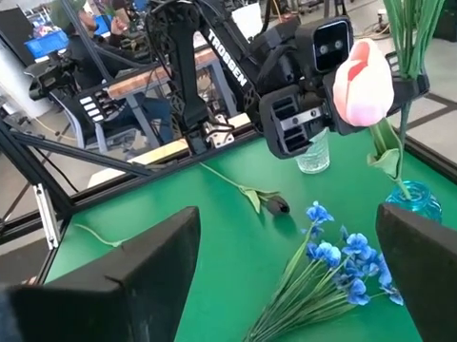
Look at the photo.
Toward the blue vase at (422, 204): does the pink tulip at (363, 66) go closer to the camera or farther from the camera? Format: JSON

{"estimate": "farther"}

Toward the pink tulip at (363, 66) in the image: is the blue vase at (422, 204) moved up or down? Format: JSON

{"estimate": "up"}

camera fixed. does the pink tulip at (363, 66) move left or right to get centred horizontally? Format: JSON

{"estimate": "left"}

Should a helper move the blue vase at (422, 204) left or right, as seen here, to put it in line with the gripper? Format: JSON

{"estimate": "left"}

